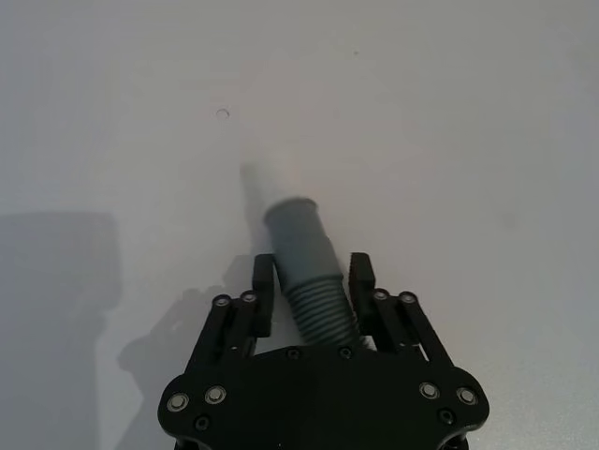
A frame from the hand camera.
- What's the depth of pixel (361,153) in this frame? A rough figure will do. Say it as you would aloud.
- Twenty-one centimetres
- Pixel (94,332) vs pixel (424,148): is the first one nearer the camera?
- Yes
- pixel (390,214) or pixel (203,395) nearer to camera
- Pixel (203,395)
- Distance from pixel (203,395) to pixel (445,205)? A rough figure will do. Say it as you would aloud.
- Fifteen centimetres
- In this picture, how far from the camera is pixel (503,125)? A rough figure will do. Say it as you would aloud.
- Twenty-two centimetres
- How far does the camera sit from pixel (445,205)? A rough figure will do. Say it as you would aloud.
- Twenty centimetres
